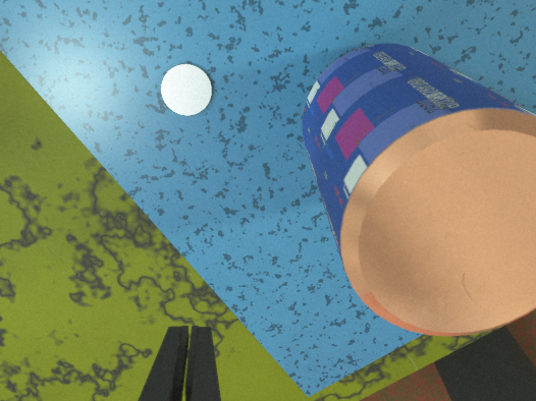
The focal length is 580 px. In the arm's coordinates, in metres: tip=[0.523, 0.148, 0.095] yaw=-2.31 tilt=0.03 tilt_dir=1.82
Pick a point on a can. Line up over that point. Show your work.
Can: at (432, 190)
Where the gripper would land: (213, 167)
Offset right in the image ≈ 0.060 m
Offset up in the image ≈ 0.037 m (measured in the arm's xy plane; from this camera angle, the point appears below the landing spot)
Image right, in the arm's axes = (cos(yaw), sin(yaw)) = (cos(-2.31), sin(-2.31)) = (-0.674, -0.739)
Image up, in the arm's axes = (-sin(yaw), cos(yaw)) = (0.739, -0.674)
Move = offset right × image right + offset up × image up = 0.060 × (-0.674, -0.739) + 0.037 × (0.739, -0.674) = (-0.013, -0.069) m
Goal = tip + move = (0.523, 0.148) + (-0.013, -0.069) = (0.510, 0.079) m
Length of the move = √((-0.013)² + (-0.069)²) = 0.070 m
Lined up before moving (within 0.02 m)? 0.070 ≥ 0.02, so no
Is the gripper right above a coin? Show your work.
Coin: at (186, 89)
Where the gripper would land: (213, 167)
Offset right in the image ≈ -0.011 m
Offset up in the image ≈ 0.036 m
Image right, in the arm's axes = (cos(yaw), sin(yaw)) = (cos(-2.31), sin(-2.31)) = (-0.674, -0.739)
Image up, in the arm's axes = (-sin(yaw), cos(yaw)) = (0.739, -0.674)
Move = offset right × image right + offset up × image up = -0.011 × (-0.674, -0.739) + 0.036 × (0.739, -0.674) = (0.034, -0.016) m
Goal = tip + move = (0.523, 0.148) + (0.034, -0.016) = (0.557, 0.132) m
Length of the move = √(0.034² + (-0.016)²) = 0.038 m
Lined up (within 0.02 m)? 0.038 ≥ 0.02, so no
